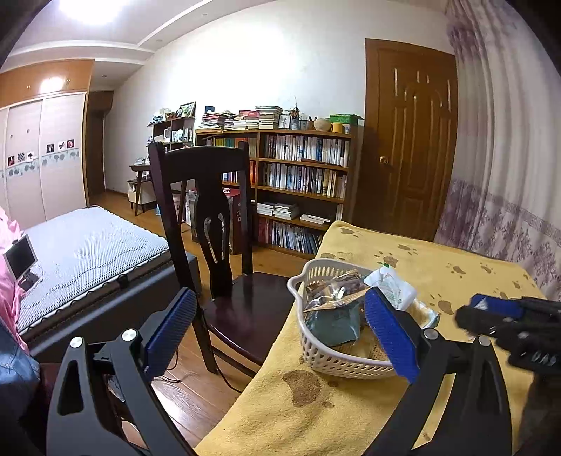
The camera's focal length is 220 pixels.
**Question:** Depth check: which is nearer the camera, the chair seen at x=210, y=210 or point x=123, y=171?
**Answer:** The chair seen at x=210, y=210.

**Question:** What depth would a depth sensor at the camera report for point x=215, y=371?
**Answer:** Approximately 2.6 feet.

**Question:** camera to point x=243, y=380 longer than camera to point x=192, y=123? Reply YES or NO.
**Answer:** NO.

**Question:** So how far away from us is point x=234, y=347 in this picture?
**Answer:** Approximately 1.8 feet.

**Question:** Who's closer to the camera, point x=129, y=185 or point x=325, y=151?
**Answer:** Point x=325, y=151.

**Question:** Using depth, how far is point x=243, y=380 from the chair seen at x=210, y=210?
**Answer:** Approximately 2.5 feet.

